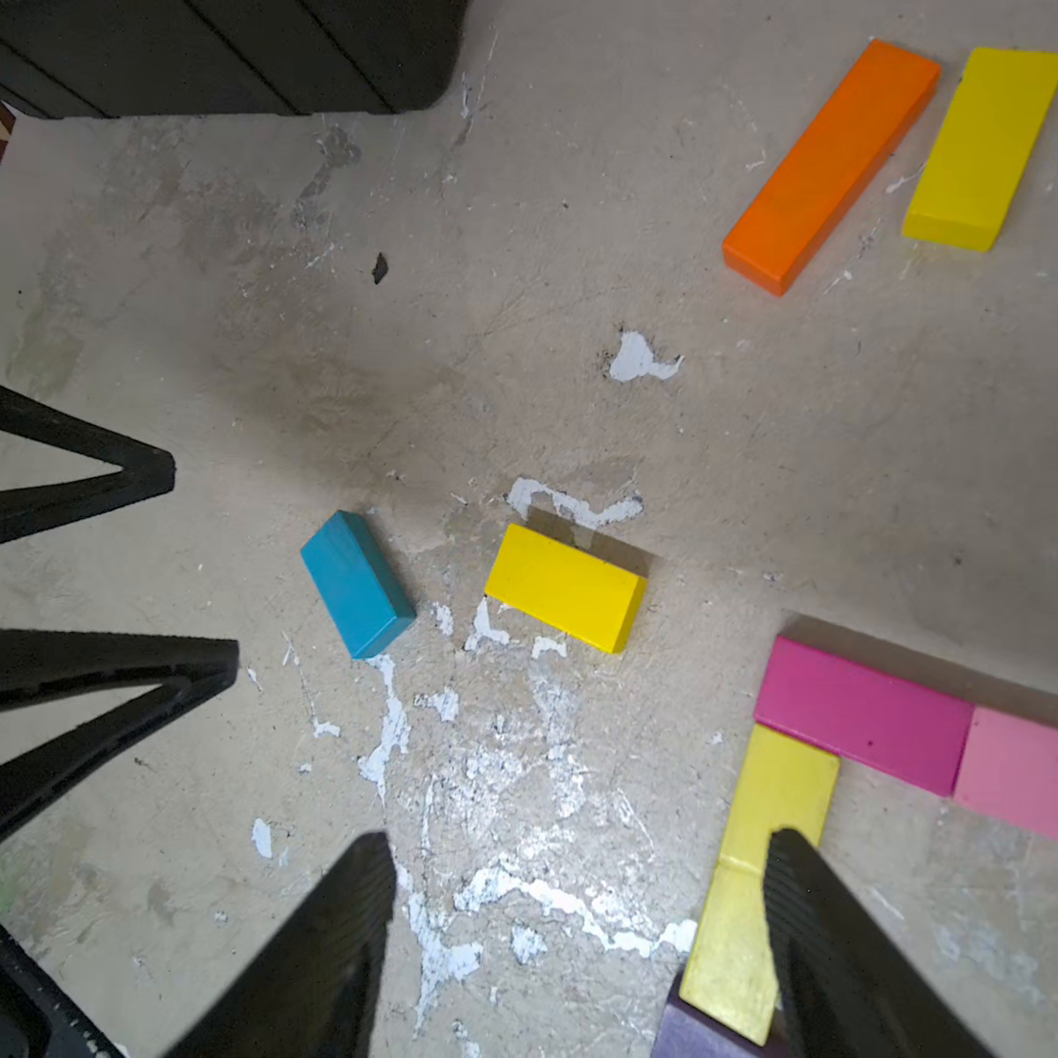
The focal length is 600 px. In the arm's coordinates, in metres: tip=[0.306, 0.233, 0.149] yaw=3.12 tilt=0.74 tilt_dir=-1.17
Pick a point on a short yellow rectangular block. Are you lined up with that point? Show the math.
Short yellow rectangular block: at (785, 787)
Where the gripper would land if lowered straight down: (703, 749)
Offset right in the image ≈ 0.029 m
Offset up in the image ≈ -0.008 m
Image right, in the arm's axes = (cos(yaw), sin(yaw)) = (cos(3.12), sin(3.12)) = (-1.000, 0.022)
Image up, in the arm's axes = (-sin(yaw), cos(yaw)) = (-0.022, -1.000)
Move = offset right · image right + offset up · image up = 0.029 · (-1.000, 0.022) + (-0.008) · (-0.022, -1.000) = (-0.029, 0.009) m
New position = tip + move = (0.306, 0.233) + (-0.029, 0.009) = (0.277, 0.242) m
Length of the move = √((-0.029)² + 0.009²) = 0.030 m
Lined up (within 0.02 m)? 0.030 ≥ 0.02, so no
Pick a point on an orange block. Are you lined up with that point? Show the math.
Orange block: at (879, 100)
Where the gripper would land if lowered straight down: (703, 749)
Offset right in the image ≈ 0.076 m
Offset up in the image ≈ 0.222 m
Image right, in the arm's axes = (cos(yaw), sin(yaw)) = (cos(3.12), sin(3.12)) = (-1.000, 0.022)
Image up, in the arm's axes = (-sin(yaw), cos(yaw)) = (-0.022, -1.000)
Move = offset right · image right + offset up · image up = 0.076 · (-1.000, 0.022) + 0.222 · (-0.022, -1.000) = (-0.081, -0.220) m
New position = tip + move = (0.306, 0.233) + (-0.081, -0.220) = (0.225, 0.013) m
Length of the move = √((-0.081)² + (-0.220)²) = 0.234 m
Lined up (within 0.02 m)? 0.234 ≥ 0.02, so no
